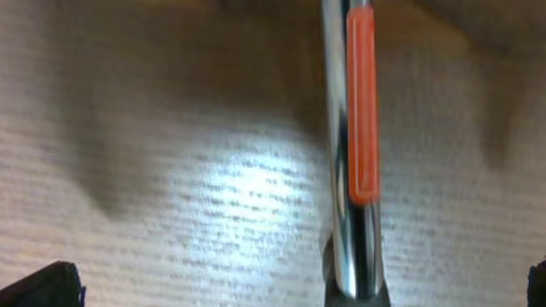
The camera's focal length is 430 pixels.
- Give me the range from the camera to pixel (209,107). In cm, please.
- 10.9 centimeters.
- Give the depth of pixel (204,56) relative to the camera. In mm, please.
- 104 millimeters.
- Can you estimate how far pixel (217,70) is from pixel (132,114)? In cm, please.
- 2.5 centimeters.
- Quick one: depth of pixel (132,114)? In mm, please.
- 111 millimeters.
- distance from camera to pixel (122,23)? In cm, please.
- 10.2 centimeters.
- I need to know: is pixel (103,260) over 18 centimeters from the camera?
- Nope.
